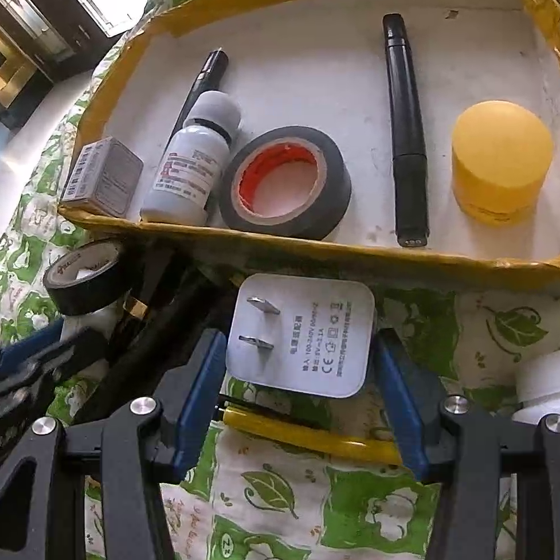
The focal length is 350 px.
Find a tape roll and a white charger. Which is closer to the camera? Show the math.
Tape roll: pixel (284, 183), depth ≈ 17.0 cm
White charger: pixel (302, 335), depth ≈ 11.4 cm
Depths: 11.4 < 17.0
Closer to the camera: white charger
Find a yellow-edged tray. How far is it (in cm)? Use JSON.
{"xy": [416, 260], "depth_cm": 10.1}
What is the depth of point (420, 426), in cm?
7.0
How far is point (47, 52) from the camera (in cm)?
166.7
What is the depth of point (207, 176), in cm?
16.5
